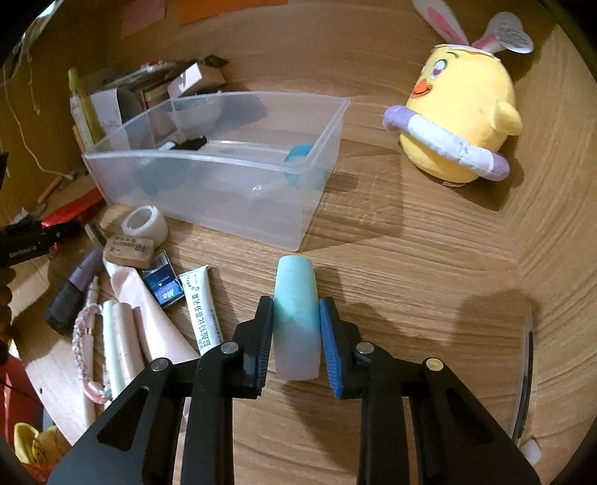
Pick the farther one: the table at (410, 261) or the pale teal tube at (297, 317).
the table
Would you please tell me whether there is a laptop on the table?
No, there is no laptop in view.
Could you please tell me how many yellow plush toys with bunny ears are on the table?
Just one.
How far is the chick at (463, 112) from me, looking through this camera? Give it in mm.
140 millimetres
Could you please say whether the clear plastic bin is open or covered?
The clear plastic bin is open at the top.
Length of the straight line joining the table at (410, 261) and the pale teal tube at (297, 317)? Give it in mm.
104 millimetres
